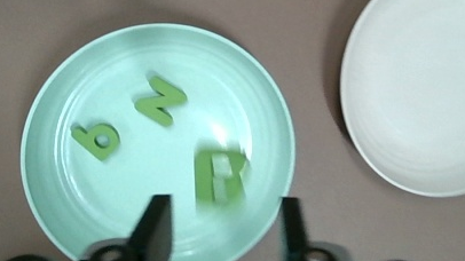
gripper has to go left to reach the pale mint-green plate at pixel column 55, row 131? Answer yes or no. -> yes
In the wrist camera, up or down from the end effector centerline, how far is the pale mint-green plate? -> Approximately 0.3 centimeters up.
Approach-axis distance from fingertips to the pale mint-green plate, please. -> Estimated 15.1 centimeters.
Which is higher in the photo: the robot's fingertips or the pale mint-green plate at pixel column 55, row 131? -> The pale mint-green plate at pixel column 55, row 131 is higher in the photo.
